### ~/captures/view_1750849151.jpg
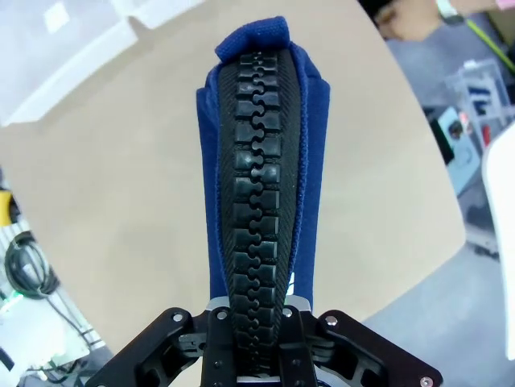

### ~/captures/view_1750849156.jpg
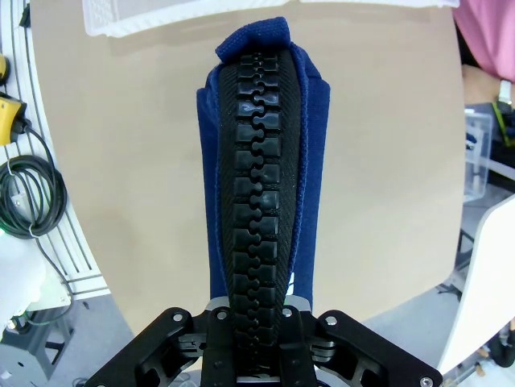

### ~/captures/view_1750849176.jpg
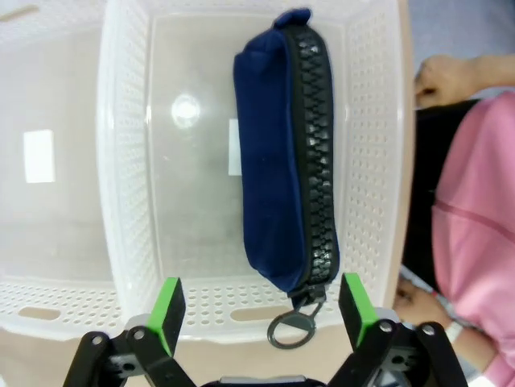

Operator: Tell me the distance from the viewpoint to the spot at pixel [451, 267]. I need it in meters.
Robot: about 0.339 m
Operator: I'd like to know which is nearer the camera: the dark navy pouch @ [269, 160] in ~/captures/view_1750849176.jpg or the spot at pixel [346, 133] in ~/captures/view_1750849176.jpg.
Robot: the dark navy pouch @ [269, 160] in ~/captures/view_1750849176.jpg
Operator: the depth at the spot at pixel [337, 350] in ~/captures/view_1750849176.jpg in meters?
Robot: about 0.330 m
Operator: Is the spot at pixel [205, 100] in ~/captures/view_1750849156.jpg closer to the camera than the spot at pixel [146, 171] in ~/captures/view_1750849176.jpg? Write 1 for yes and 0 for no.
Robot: 1
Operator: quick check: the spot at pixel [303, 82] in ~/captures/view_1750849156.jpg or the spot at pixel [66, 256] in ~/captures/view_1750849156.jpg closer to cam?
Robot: the spot at pixel [303, 82] in ~/captures/view_1750849156.jpg
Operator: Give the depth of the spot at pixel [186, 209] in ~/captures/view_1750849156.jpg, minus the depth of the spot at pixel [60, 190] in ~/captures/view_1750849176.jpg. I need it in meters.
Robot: 0.108 m
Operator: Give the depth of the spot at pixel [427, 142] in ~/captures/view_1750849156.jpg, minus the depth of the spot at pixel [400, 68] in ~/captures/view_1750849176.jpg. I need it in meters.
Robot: 0.192 m
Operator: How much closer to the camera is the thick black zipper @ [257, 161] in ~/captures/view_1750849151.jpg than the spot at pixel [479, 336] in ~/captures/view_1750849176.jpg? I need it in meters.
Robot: 0.227 m
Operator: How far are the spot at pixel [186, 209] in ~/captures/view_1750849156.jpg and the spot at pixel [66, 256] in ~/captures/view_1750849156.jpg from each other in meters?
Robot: about 0.312 m
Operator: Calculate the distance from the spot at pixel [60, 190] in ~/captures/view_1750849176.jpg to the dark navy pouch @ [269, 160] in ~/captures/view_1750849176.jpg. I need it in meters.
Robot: about 0.202 m
